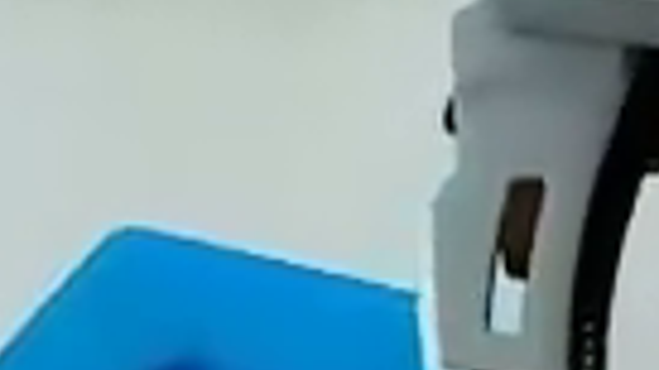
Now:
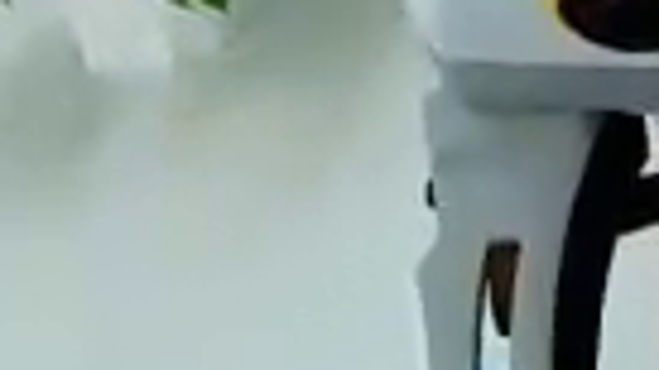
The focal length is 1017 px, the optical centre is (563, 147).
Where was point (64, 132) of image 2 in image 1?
out of view
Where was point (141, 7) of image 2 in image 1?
out of view
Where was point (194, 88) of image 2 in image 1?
out of view
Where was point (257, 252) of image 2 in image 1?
[219, 46]
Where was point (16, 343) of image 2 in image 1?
out of view
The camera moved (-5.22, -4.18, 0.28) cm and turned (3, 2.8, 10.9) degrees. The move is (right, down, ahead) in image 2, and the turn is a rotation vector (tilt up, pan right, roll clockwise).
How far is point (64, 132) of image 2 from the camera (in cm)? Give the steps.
Same point in image 1: out of view, so can't triangulate
Estimated depth ≈ 63.8 cm
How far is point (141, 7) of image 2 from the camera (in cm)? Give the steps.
Same point in image 1: out of view, so can't triangulate
Estimated depth ≈ 67.2 cm
